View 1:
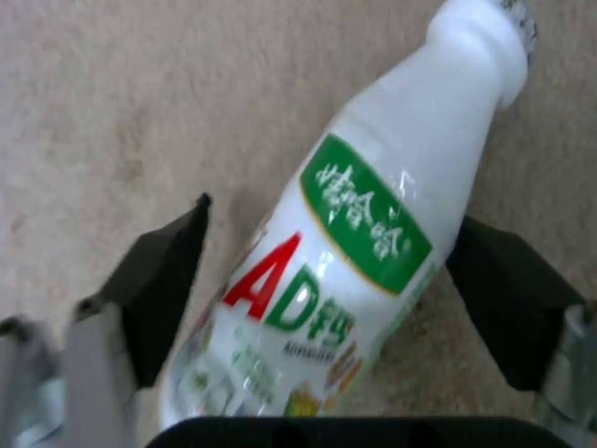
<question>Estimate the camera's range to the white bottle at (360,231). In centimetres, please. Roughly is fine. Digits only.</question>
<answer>9</answer>
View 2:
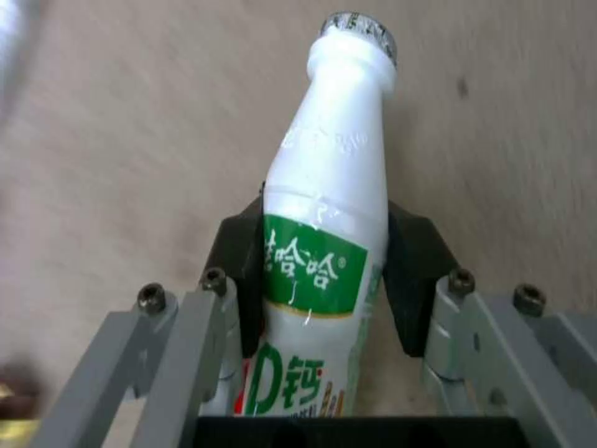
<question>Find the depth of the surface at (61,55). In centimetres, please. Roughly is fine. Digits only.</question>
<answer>23</answer>
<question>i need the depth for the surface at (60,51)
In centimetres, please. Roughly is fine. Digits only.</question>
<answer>23</answer>
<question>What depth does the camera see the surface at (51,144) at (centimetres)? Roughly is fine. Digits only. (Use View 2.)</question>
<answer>22</answer>
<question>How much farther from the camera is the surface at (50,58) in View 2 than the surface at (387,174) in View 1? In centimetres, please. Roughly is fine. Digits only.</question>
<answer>14</answer>
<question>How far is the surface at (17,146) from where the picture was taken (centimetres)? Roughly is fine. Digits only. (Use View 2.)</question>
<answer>22</answer>
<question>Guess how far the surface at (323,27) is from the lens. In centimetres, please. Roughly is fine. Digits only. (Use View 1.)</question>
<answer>15</answer>
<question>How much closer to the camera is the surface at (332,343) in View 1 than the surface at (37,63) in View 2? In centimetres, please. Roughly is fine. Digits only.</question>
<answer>14</answer>
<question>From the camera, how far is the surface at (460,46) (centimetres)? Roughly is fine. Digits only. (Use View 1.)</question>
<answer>10</answer>
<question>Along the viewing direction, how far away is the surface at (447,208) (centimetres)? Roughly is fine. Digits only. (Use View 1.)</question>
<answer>10</answer>
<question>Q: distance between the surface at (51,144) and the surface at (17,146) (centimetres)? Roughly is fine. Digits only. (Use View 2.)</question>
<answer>3</answer>
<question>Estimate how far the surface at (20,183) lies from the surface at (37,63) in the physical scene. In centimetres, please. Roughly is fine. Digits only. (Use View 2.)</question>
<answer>7</answer>
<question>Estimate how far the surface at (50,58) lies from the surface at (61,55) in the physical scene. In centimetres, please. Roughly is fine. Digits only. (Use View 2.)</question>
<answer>1</answer>
